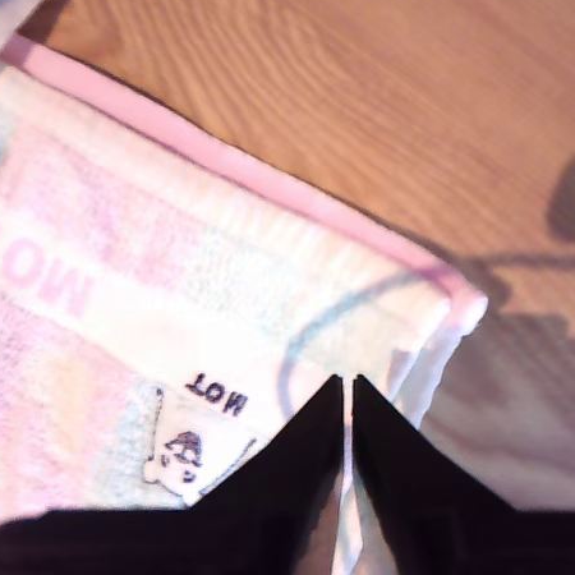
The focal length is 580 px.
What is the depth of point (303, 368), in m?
0.17
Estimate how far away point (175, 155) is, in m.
0.18
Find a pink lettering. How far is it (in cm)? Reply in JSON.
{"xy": [61, 281], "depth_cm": 18.5}
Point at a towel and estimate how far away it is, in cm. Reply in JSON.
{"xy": [143, 297], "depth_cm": 18.0}
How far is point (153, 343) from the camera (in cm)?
17.9
